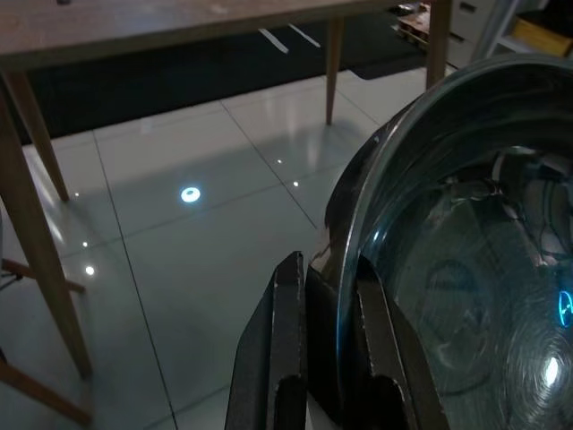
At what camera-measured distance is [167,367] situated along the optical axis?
819 millimetres

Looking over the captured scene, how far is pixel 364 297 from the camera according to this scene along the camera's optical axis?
0.246 feet

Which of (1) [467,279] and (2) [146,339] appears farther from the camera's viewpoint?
(2) [146,339]

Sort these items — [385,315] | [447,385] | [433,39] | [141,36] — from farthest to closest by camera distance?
[433,39] → [141,36] → [447,385] → [385,315]

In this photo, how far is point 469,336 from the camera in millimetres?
131

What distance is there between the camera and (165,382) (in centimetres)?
80.0

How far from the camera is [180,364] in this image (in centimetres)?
82.4

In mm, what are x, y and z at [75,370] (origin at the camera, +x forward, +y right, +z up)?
(815, -475, -343)

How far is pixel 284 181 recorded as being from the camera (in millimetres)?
1255

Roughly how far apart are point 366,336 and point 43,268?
69.4cm

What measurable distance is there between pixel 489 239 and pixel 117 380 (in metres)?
0.873

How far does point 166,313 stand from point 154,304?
0.137 feet

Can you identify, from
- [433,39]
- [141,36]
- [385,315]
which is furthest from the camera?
[433,39]

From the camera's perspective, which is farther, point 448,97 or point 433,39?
point 433,39

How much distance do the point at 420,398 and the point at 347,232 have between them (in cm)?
3.3

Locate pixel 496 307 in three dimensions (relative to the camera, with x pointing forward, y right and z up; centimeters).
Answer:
(13.7, 7.7, -3.4)

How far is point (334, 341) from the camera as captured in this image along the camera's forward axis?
0.074 metres

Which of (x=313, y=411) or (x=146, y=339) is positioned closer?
(x=313, y=411)

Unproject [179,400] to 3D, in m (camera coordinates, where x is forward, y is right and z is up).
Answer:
(0.777, -0.233, -0.392)

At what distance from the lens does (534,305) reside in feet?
0.461

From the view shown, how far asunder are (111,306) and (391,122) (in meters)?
0.981

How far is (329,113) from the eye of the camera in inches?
56.04
